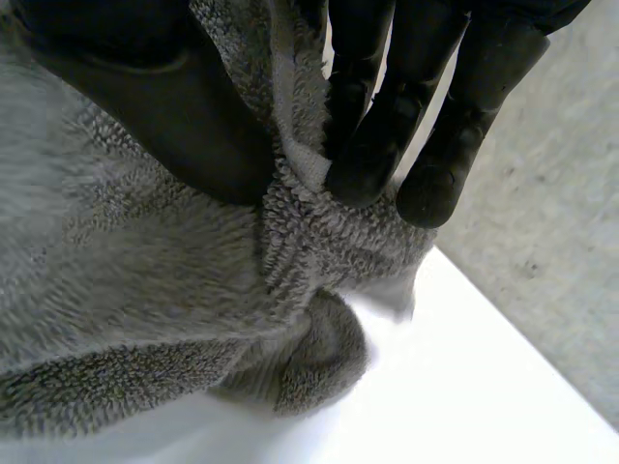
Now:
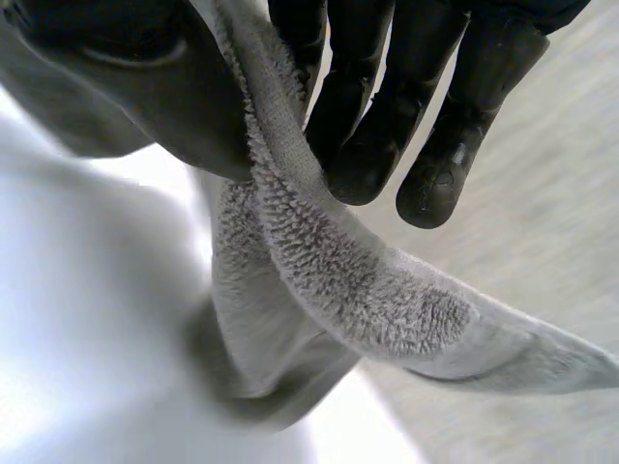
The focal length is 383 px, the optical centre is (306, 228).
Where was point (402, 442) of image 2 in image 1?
[569, 390]
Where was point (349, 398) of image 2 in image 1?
[493, 339]
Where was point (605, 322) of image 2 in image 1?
out of view
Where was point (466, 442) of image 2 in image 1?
out of view
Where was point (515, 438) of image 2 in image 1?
out of view
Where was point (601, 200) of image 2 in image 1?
out of view
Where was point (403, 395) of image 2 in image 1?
[563, 334]
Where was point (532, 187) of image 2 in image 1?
out of view
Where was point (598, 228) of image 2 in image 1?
out of view
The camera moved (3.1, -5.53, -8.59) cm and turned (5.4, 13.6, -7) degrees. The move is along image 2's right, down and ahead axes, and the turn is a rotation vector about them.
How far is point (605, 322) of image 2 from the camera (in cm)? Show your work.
In image 1: out of view, so can't triangulate
Depth ≈ 51.9 cm
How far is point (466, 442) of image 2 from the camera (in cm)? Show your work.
In image 1: out of view, so can't triangulate
Depth ≈ 57.8 cm
